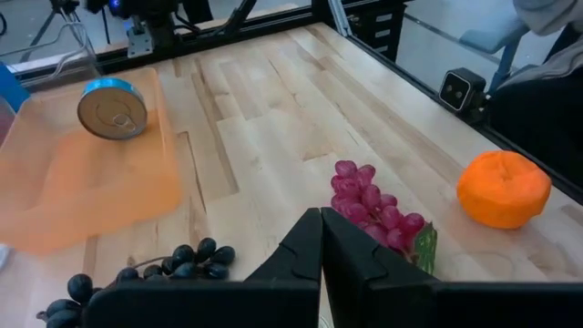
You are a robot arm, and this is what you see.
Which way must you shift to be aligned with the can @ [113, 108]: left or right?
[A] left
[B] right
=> [A]
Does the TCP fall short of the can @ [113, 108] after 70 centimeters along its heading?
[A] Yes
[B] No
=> [B]
